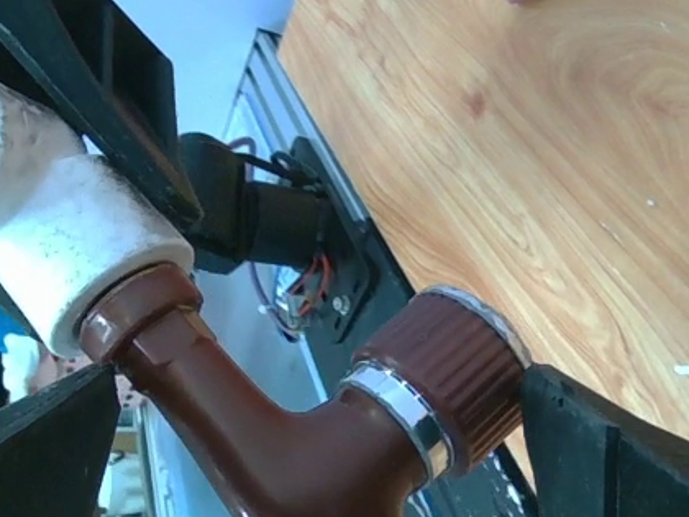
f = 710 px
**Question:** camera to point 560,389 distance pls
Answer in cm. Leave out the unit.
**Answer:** 12.6

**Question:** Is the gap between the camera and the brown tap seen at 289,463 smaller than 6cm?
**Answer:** no

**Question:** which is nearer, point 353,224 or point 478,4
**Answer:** point 478,4

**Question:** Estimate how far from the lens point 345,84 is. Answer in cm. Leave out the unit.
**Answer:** 57.2

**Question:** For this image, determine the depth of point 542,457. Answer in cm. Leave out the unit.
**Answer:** 13.4

